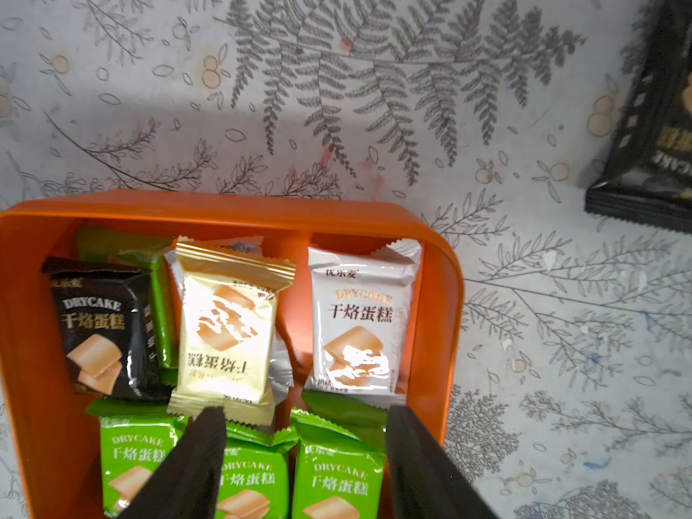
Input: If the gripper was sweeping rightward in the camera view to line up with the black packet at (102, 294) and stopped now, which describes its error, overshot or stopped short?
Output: overshot
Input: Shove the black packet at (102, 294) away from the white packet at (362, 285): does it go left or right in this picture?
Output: left
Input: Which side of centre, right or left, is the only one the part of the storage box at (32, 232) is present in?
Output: left
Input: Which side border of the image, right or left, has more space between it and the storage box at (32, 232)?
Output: right
